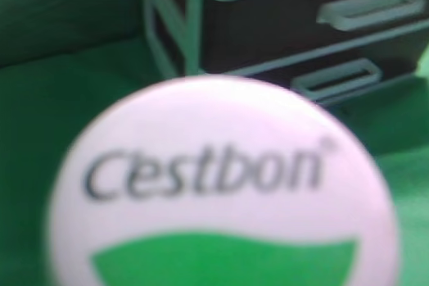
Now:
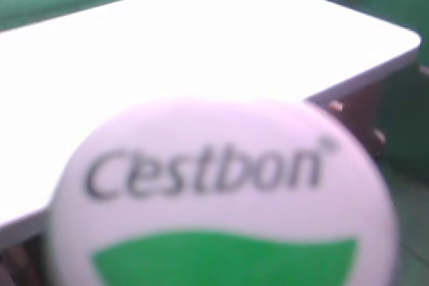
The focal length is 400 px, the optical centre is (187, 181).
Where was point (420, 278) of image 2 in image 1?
out of view
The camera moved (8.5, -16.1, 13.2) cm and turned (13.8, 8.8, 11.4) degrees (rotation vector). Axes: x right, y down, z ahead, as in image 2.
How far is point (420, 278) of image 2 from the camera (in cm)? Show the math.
In image 1: out of view, so can't triangulate
Depth: about 42.0 cm
